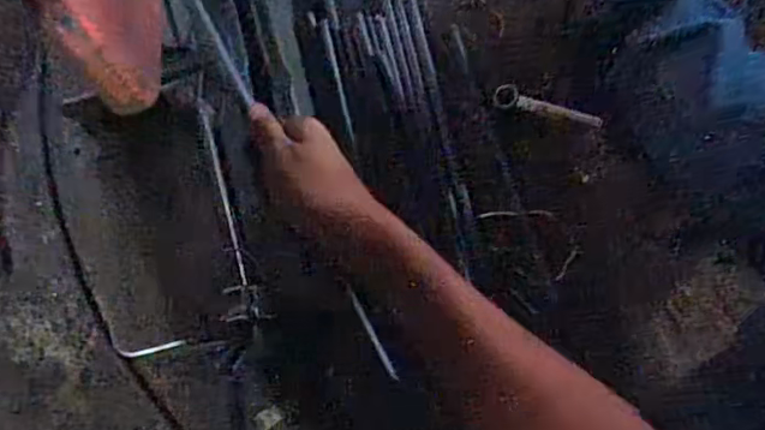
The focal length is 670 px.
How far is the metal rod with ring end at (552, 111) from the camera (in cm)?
67.5
